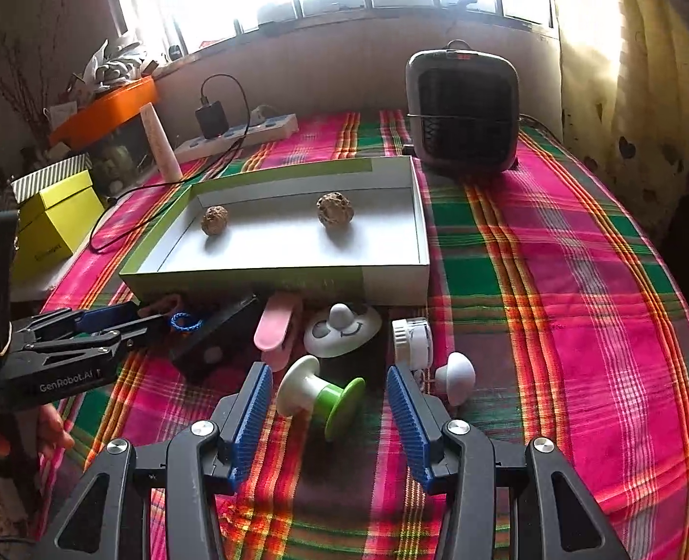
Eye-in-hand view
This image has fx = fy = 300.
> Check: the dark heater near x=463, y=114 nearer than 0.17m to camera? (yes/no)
No
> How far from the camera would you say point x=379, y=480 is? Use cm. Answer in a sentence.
From the lens, point x=379, y=480 is about 11.6cm away.
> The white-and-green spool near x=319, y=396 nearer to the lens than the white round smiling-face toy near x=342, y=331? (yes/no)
Yes
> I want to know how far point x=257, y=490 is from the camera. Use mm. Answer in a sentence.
Point x=257, y=490 lies at roughly 117mm from the camera.
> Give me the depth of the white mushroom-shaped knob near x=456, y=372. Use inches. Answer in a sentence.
The distance between the lens and the white mushroom-shaped knob near x=456, y=372 is 5.0in.
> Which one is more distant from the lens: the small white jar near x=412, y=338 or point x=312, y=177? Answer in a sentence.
Of the two, the small white jar near x=412, y=338 and point x=312, y=177, the farther is point x=312, y=177.
